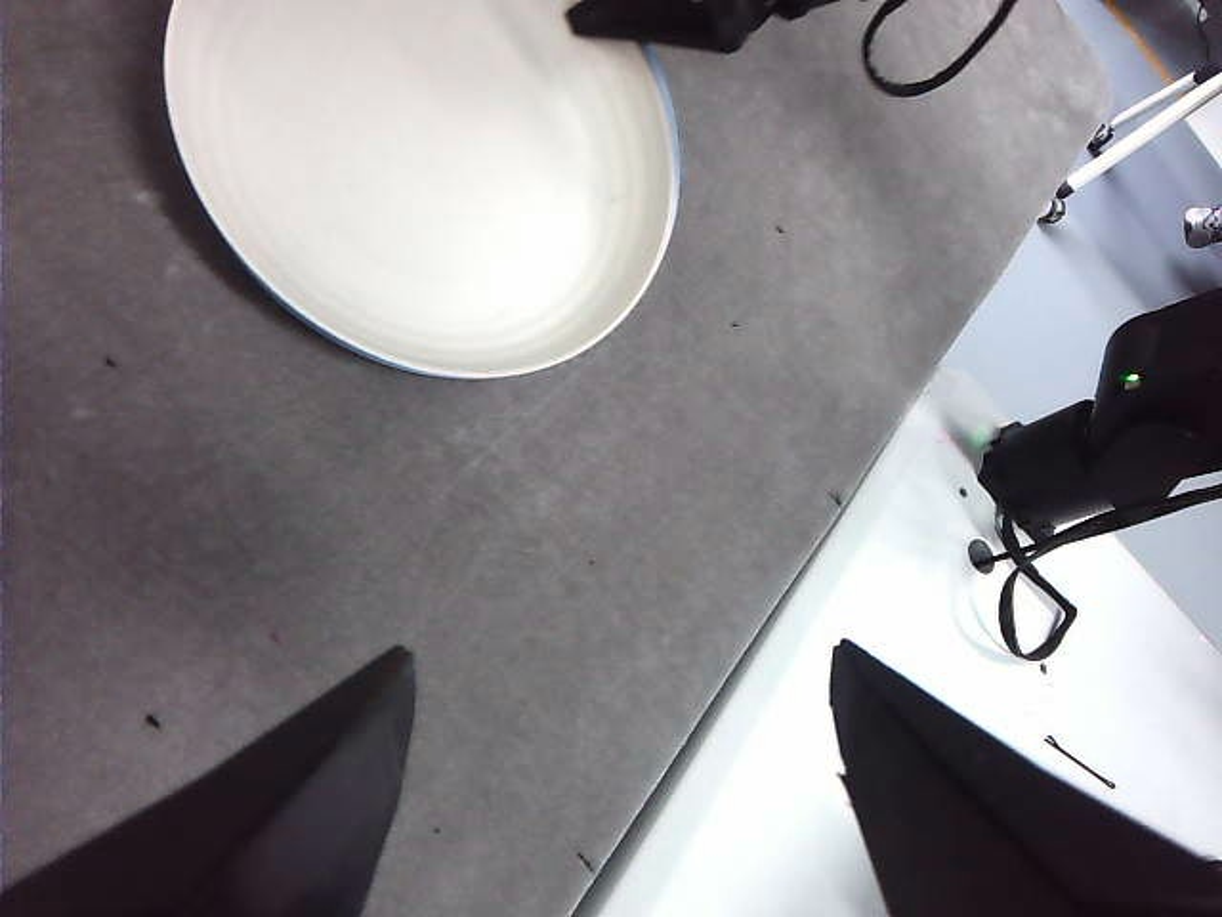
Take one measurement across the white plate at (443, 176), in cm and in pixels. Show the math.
Actual size: about 21.9 cm
Edges: (195, 189), (676, 189)
Size in the image = 676 - 195 = 481 px
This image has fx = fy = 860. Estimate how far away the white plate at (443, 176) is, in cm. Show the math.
Depth = focal length * actual size / size in the image = 860 * 21.9 / 481 = 39.2 cm
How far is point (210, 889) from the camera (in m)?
0.073
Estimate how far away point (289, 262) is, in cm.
33.2
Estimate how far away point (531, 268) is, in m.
0.398
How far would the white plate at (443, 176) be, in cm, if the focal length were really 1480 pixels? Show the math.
Depth = focal length * actual size / size in the image = 1480 * 21.9 / 481 = 67.4 cm
